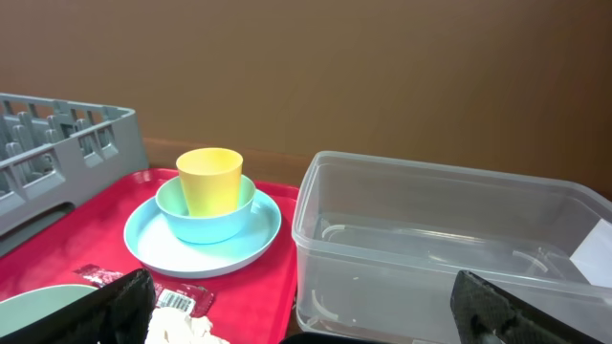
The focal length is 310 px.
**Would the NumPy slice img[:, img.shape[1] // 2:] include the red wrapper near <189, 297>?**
No

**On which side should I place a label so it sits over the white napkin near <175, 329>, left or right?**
Left

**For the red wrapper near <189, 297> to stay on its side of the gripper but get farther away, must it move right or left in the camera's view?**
Left

